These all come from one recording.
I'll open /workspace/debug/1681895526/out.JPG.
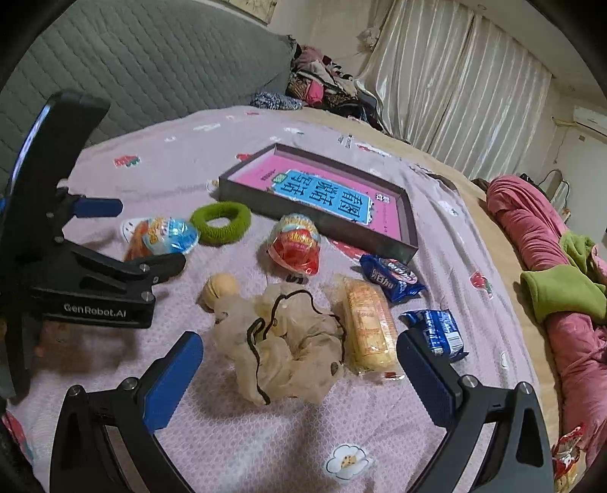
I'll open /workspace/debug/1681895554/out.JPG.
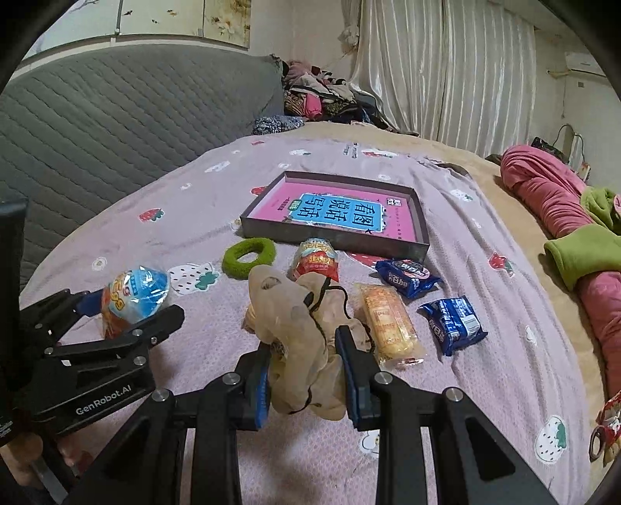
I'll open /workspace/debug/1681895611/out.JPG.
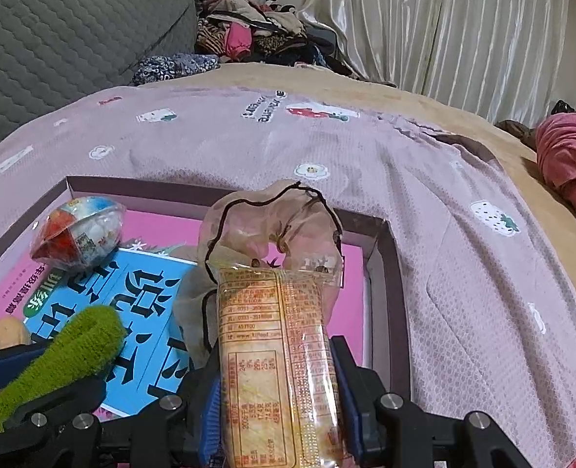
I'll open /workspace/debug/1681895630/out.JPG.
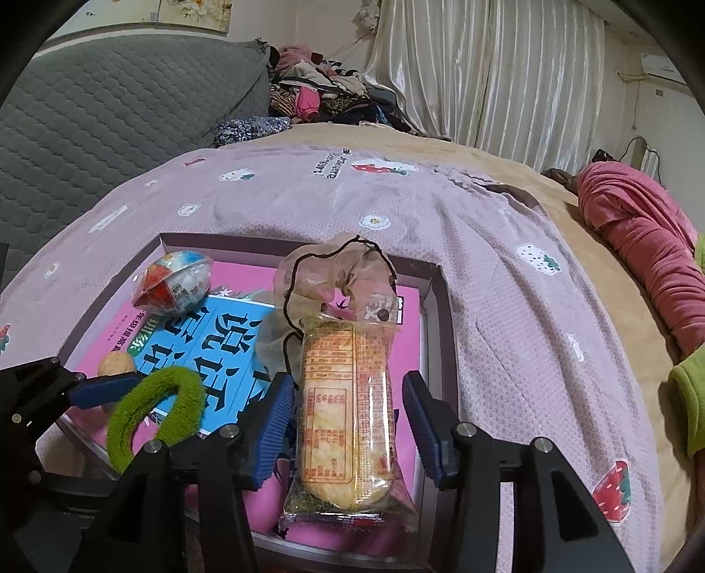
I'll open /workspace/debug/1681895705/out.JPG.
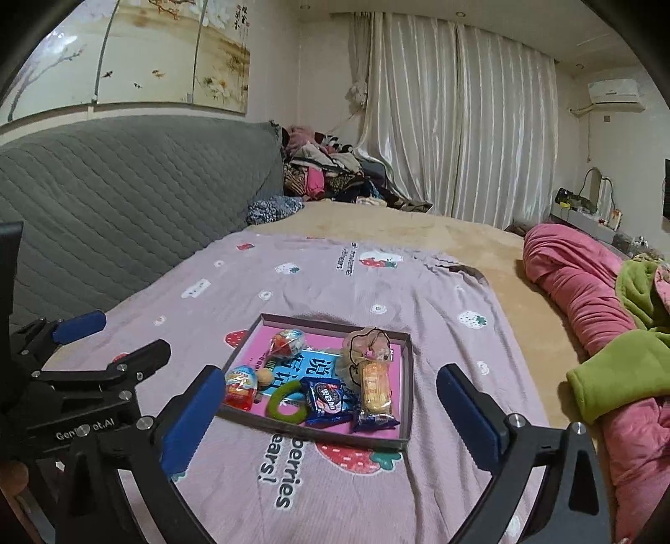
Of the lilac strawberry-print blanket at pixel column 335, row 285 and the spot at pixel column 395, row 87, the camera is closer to the lilac strawberry-print blanket at pixel column 335, row 285.
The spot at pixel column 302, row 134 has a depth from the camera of 69 in.
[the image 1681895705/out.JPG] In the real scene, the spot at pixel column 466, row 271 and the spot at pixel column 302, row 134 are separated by 67 in, point to point.
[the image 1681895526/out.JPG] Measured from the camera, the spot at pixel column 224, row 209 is 11 in away.
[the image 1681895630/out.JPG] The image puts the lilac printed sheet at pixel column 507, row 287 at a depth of 10 in.
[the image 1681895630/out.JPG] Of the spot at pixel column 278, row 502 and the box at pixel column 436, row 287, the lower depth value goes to the spot at pixel column 278, row 502.
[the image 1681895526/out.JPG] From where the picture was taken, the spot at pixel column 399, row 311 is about 9 in away.
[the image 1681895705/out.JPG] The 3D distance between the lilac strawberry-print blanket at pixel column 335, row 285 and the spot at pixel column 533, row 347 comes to 21 in.
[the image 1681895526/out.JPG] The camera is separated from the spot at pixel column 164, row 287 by 7 in.
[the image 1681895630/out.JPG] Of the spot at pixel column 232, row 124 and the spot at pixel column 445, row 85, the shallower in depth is the spot at pixel column 232, row 124.
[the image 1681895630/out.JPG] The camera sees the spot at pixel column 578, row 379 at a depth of 7 in.
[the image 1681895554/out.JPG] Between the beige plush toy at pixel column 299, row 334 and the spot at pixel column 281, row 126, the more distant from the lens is the spot at pixel column 281, row 126.
